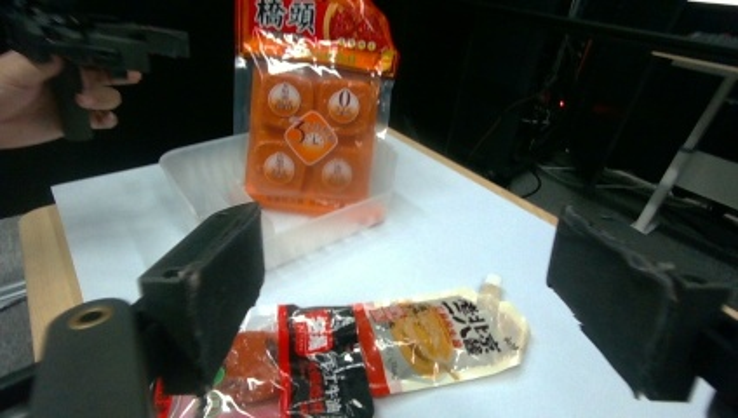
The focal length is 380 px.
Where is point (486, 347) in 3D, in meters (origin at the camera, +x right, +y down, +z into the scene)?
(0.101, 0.119, 0.322)

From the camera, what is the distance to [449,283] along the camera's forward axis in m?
0.40

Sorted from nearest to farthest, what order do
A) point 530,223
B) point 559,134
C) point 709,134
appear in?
1. point 530,223
2. point 709,134
3. point 559,134

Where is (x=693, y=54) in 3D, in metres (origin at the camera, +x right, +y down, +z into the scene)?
(0.730, -0.345, 0.844)

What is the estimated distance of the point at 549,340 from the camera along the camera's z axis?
1.136 feet

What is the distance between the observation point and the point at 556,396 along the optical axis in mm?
302

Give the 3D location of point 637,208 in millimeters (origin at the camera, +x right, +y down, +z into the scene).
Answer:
(1231, -2, 1714)

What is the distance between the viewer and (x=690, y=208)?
1736 millimetres

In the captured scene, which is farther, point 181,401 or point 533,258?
point 533,258

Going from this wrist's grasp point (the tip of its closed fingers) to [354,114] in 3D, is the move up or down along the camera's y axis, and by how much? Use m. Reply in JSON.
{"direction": "up", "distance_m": 0.116}

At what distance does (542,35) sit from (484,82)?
0.26 meters

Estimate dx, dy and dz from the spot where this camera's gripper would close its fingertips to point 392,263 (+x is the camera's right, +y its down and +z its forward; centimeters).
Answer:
(1.8, 5.4, 30.5)

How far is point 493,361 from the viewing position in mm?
313

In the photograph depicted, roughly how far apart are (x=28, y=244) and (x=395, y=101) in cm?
148.2

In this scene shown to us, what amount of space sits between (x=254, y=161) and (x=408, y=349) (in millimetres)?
275

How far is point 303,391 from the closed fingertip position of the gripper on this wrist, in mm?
216

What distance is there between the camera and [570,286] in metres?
0.09

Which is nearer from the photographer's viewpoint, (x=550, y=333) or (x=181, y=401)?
(x=181, y=401)

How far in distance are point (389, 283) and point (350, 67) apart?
246 millimetres

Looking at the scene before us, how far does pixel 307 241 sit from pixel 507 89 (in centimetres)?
135.4

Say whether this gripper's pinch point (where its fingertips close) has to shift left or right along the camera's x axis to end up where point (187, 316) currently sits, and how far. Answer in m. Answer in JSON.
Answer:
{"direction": "left", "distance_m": 0.040}

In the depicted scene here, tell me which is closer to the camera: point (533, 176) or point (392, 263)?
point (392, 263)

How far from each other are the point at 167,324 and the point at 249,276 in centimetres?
2.4

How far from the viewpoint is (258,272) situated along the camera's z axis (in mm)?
94

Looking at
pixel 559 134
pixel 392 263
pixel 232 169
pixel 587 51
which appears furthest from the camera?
pixel 559 134

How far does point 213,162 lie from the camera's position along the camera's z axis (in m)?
0.44

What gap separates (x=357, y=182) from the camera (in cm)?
46.3
